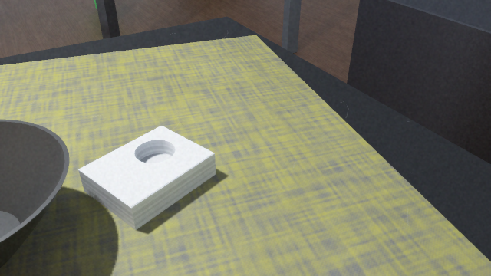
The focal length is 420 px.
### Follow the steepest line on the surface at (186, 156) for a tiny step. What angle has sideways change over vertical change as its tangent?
About 90 degrees.

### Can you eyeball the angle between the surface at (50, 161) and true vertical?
About 36 degrees.

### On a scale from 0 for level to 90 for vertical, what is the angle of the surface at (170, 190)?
About 90 degrees.

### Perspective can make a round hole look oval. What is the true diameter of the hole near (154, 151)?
About 2.5 centimetres.

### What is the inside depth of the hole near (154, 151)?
About 1.1 centimetres.

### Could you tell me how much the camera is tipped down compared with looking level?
About 34 degrees.

